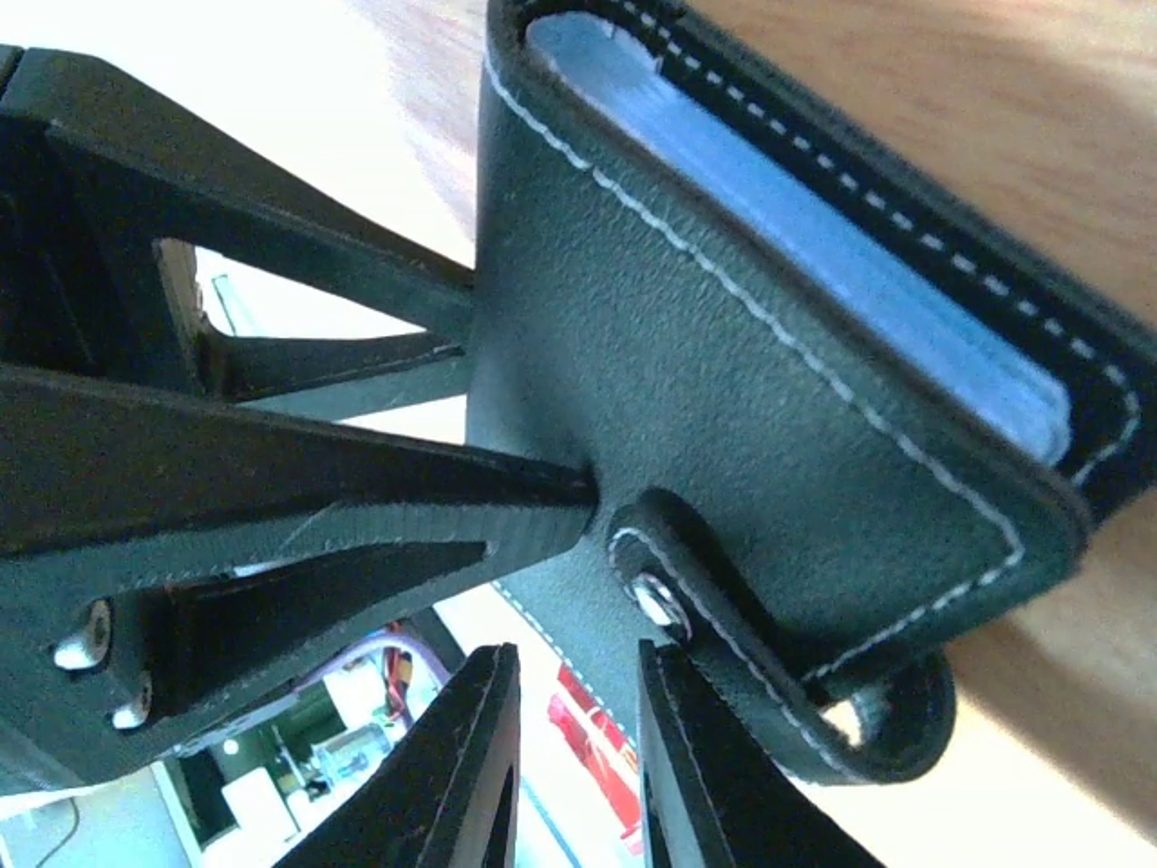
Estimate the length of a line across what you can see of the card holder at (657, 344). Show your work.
Physical span ≈ 5.9 cm
Edges: (812, 96), (812, 700)
Span in pixels = 700 − 96 = 604 px
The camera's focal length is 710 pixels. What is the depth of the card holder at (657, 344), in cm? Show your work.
Depth = focal length × physical span / span in pixels = 710 × 5.9 / 604 = 6.9 cm
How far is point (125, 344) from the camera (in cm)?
11.2
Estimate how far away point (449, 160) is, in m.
0.13
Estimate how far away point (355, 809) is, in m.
0.06
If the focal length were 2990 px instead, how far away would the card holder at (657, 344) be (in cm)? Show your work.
Depth = focal length × physical span / span in pixels = 2990 × 5.9 / 604 = 29.2 cm
